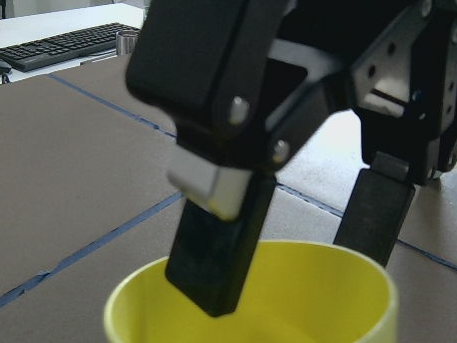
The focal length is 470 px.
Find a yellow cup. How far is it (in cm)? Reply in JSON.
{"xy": [312, 327], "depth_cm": 16.2}
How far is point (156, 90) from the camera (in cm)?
9.9
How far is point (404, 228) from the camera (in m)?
0.507
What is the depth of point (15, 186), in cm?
50.9
